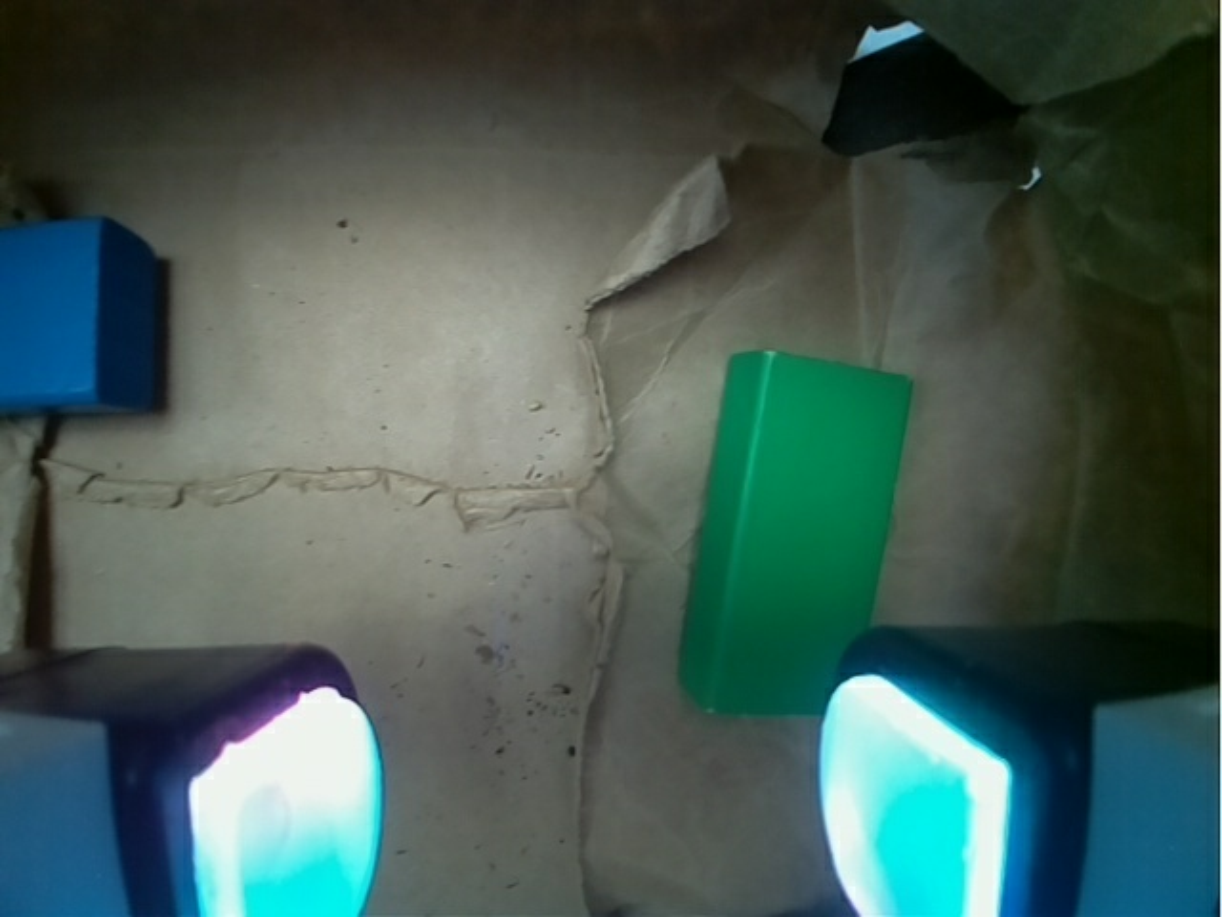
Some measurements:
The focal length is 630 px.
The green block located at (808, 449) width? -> Side to side, the width of the green block located at (808, 449) is about 31 millimeters.
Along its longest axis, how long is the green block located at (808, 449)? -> The actual length of the green block located at (808, 449) is close to 60 millimeters.
